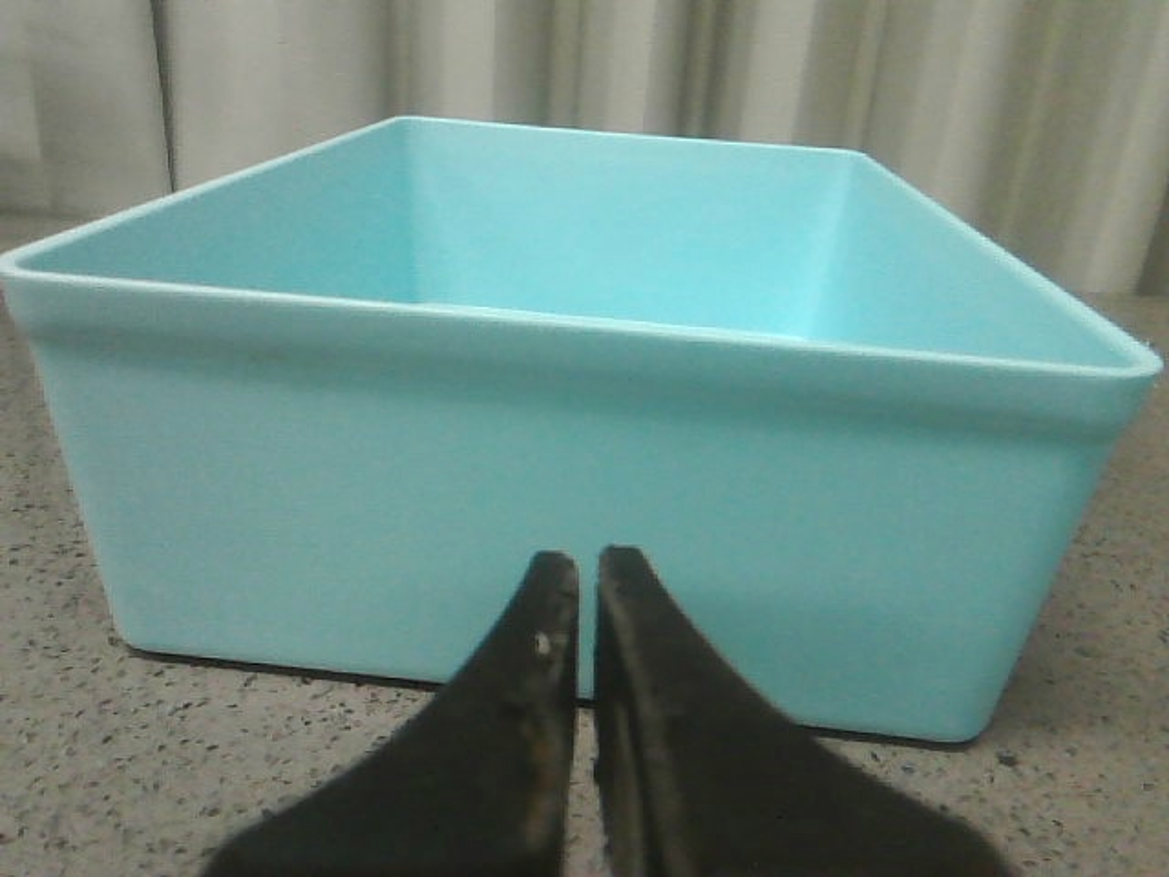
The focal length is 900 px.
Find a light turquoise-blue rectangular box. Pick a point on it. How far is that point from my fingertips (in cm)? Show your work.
Where the fingertips would meet: pixel (582, 658), depth ≈ 11.6 cm
Light turquoise-blue rectangular box: pixel (391, 360), depth ≈ 18.1 cm
Ahead = object depth - fingertip depth = 18.1 - 11.6 = 6.5 cm
Right of the fingertips ≈ -3.9 cm
Down from the fingertips ≈ -4.1 cm
Distance = √(ahead² + right² + down²) = √(6.5² + (-3.9)² + (-4.1)²) = 8.6 cm
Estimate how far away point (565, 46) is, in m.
0.63
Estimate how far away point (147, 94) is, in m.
0.61
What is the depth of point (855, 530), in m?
0.19
